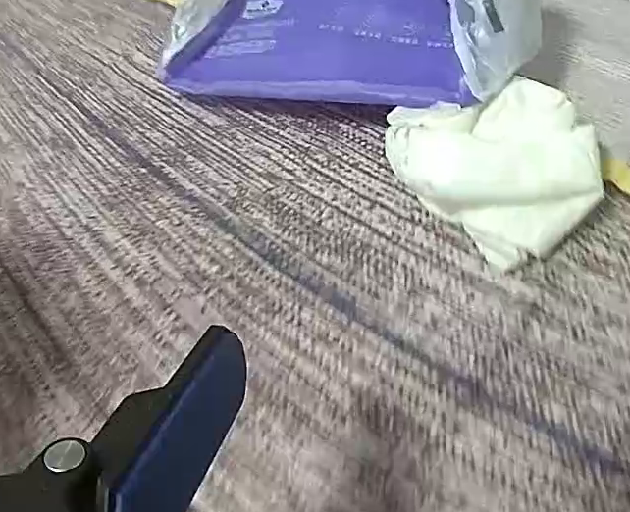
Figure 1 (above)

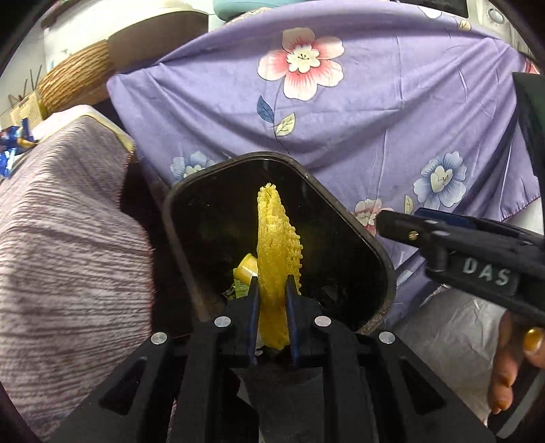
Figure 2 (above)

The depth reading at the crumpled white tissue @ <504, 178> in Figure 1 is 6.8 in.
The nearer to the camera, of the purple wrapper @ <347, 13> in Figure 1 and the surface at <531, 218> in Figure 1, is the surface at <531, 218> in Figure 1.
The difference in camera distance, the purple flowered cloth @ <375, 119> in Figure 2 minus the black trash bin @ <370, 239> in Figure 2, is 2.2 in.
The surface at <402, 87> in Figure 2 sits 9.4 in from the camera.
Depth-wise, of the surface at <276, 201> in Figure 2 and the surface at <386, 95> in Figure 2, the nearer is the surface at <276, 201> in Figure 2.
